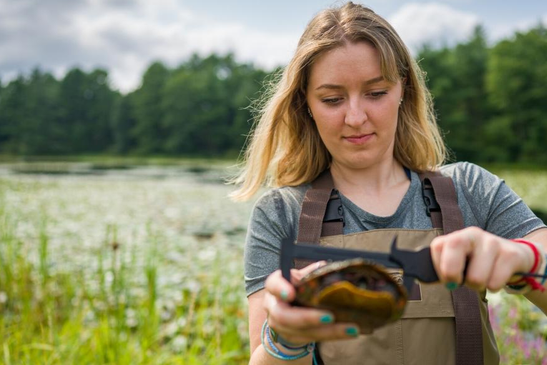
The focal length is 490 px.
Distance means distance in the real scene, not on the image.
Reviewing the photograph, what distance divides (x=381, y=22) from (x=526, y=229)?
78cm

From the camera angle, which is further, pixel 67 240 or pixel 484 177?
pixel 67 240

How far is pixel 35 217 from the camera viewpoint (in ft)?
28.8

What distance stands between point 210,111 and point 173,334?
5156 centimetres

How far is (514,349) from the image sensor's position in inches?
136

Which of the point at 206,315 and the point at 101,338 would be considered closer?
the point at 101,338

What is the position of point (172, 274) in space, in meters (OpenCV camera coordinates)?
(-1.15, 1.05, 5.65)

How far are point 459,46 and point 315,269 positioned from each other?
43.7 metres

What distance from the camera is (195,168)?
2955 centimetres

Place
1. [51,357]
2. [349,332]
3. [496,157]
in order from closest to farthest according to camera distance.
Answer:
[349,332], [51,357], [496,157]

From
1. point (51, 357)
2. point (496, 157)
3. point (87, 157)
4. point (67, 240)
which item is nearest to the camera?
point (51, 357)

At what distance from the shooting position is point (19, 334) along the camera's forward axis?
10.3ft

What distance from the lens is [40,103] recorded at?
203 ft

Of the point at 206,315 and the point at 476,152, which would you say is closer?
the point at 206,315

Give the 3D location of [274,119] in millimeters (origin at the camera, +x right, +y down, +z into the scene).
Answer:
(4, -223, 1776)

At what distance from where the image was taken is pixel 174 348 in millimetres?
3749

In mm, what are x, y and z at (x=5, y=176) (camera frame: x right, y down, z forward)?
(-10243, -209, 19327)

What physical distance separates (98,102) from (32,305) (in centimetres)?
6736

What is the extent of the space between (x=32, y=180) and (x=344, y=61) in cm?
1843

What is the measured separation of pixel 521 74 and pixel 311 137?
121ft

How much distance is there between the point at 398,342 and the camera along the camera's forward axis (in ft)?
4.25

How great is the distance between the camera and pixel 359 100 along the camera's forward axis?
1.51 meters

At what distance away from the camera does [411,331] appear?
4.29 ft
